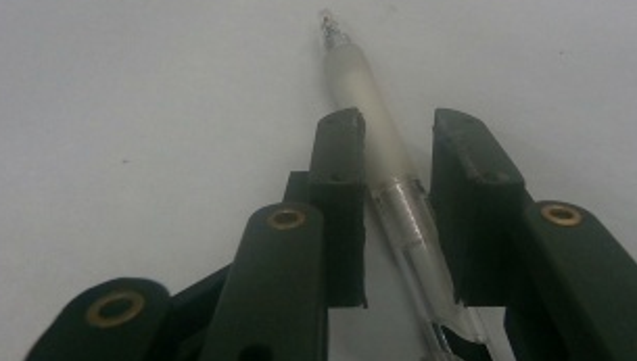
Prompt: Point (623, 19): more than 20 centimetres from the lens or not? Format: JSON
Response: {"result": false}

Prompt: What is the true 3D distance from point (535, 117) to point (623, 19)? [centimeters] Format: JSON
Response: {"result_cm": 4.7}

Prompt: i need the depth for point (26, 170)
[centimeters] Format: JSON
Response: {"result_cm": 12.6}

Prompt: What is the Euclidean distance between point (272, 184) and point (602, 128)? [centimeters] Format: JSON
Response: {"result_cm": 9.0}

Prompt: Between point (161, 236) and point (602, 23), what's the distance? [centimeters] Format: JSON
Response: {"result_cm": 13.9}

